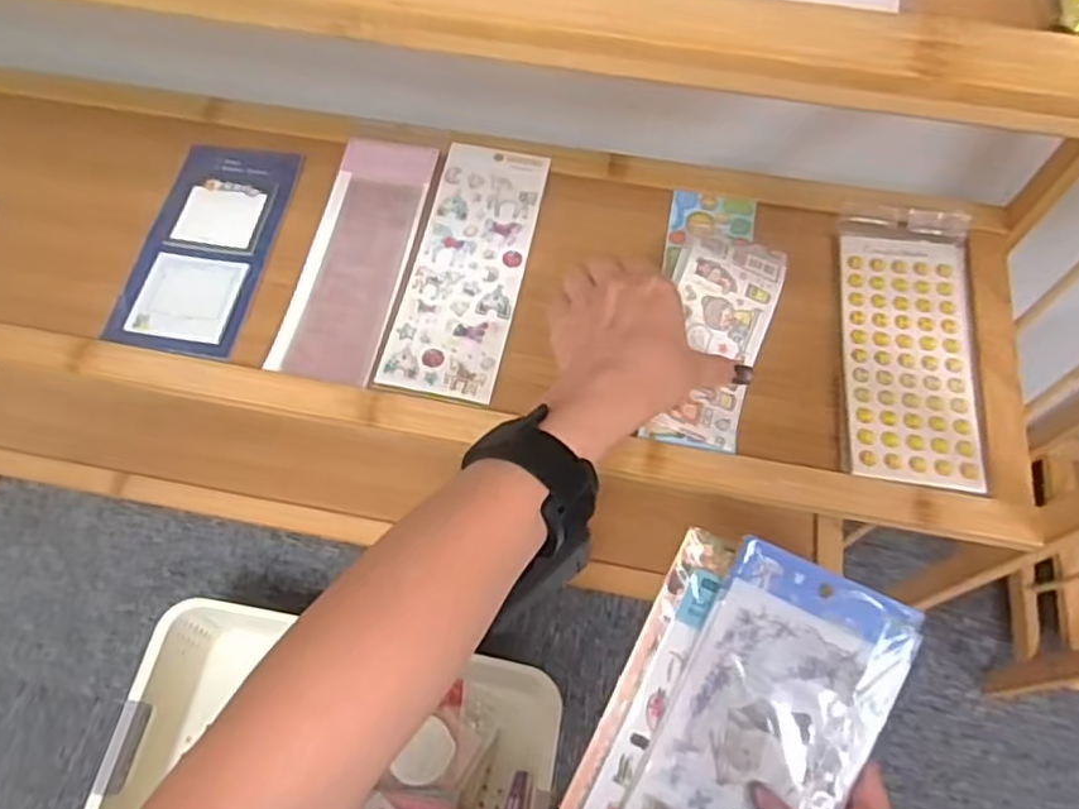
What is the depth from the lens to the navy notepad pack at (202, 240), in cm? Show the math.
Opposite edges: (240, 150), (163, 352)
Real size parallel to the image plane ≈ 14.0 cm
Apparent size = sqrt((240 - 163)^2 + (352 - 150)^2) = 216 px
Focal length ≈ 770 px
Distance from the camera = focal length * real size / apparent size = 770 * 14.0 / 216 = 49.9 cm
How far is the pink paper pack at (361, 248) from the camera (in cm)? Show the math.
Opposite edges: (392, 143), (314, 381)
Real size parallel to the image plane ≈ 16.1 cm
Apparent size = sqrt((392 - 314)^2 + (381 - 143)^2) = 250 px
Distance from the camera = focal length * real size / apparent size = 770 * 16.1 / 250 = 49.6 cm
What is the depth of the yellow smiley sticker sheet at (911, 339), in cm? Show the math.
Opposite edges: (909, 217), (935, 489)
Real size parallel to the image plane ≈ 16.4 cm
Apparent size = sqrt((935 - 909)^2 + (489 - 217)^2) = 273 px
Distance from the camera = focal length * real size / apparent size = 770 * 16.4 / 273 = 46.3 cm
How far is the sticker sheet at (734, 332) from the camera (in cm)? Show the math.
Opposite edges: (740, 239), (680, 445)
Real size parallel to the image plane ≈ 12.8 cm
Apparent size = sqrt((740 - 680)^2 + (445 - 239)^2) = 215 px
Distance from the camera = focal length * real size / apparent size = 770 * 12.8 / 215 = 45.8 cm
